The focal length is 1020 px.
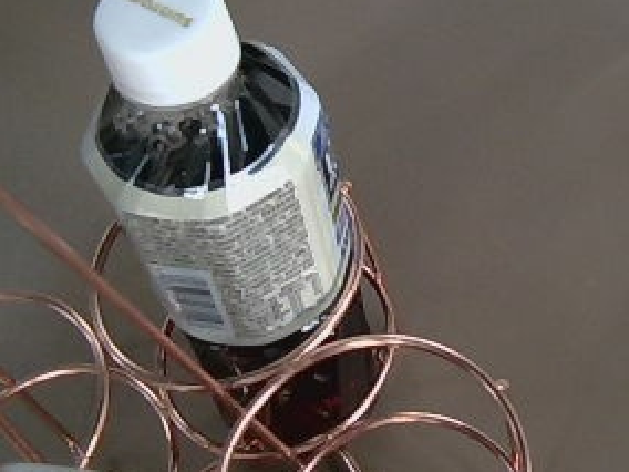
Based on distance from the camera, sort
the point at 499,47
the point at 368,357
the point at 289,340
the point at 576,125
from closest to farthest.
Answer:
the point at 289,340
the point at 368,357
the point at 576,125
the point at 499,47

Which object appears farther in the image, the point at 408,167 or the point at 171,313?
the point at 408,167

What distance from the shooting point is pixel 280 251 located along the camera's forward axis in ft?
0.902

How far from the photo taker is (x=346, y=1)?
0.510 meters

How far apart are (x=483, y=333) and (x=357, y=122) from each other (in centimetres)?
12.2

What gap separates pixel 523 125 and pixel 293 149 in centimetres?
21.5

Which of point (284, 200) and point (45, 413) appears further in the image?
point (45, 413)

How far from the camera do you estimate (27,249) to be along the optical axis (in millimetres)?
490

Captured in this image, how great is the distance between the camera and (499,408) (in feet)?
1.277

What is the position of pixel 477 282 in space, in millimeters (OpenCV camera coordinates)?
(67, 19, 419)

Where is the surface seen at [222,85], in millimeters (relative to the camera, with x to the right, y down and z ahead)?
(-21, -35, 243)

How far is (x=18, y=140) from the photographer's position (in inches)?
20.57

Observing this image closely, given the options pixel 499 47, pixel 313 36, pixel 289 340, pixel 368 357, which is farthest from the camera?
pixel 313 36

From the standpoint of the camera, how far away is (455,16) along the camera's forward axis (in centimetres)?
48.7

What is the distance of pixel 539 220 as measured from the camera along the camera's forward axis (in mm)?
424

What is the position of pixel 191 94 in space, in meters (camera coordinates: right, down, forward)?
(-0.028, -0.032, 0.241)

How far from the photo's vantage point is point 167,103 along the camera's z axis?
0.242m

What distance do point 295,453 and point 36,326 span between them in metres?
0.177

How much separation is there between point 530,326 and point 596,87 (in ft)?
0.390

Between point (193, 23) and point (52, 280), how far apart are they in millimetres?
268

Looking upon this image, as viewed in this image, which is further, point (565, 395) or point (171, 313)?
point (565, 395)

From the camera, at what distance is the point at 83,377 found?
0.450 m
